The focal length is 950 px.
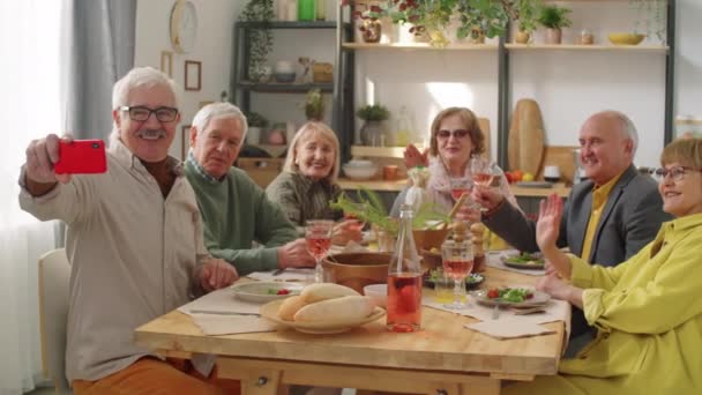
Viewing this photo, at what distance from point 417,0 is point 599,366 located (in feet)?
4.59

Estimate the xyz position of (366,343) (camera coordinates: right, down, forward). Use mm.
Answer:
(32, 303, 1965)

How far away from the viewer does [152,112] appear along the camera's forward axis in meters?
2.57

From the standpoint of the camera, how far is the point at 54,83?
4.02 m

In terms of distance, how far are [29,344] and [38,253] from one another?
0.37m

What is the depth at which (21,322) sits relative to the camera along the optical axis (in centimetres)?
381

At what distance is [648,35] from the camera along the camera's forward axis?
567 cm

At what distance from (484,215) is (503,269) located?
43 cm

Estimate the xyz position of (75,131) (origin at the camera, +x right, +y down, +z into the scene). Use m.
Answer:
(-1.17, -0.28, 4.02)

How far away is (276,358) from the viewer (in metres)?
2.04

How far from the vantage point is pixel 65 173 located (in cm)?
209

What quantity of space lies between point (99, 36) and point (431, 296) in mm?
2298

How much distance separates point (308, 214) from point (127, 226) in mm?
1478

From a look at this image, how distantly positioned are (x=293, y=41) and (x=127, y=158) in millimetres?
3827

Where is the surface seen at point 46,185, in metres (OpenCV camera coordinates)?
(-0.69, -0.03, 2.15)

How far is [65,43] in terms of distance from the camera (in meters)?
4.04

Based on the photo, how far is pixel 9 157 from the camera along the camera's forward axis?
369 centimetres

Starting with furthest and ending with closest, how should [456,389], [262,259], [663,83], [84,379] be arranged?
[663,83] → [262,259] → [84,379] → [456,389]

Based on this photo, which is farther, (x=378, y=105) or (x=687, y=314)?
(x=378, y=105)

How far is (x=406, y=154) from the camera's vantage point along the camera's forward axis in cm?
445

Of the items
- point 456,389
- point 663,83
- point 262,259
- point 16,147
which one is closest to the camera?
point 456,389

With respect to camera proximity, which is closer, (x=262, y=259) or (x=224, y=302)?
(x=224, y=302)

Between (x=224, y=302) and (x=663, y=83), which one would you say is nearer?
(x=224, y=302)
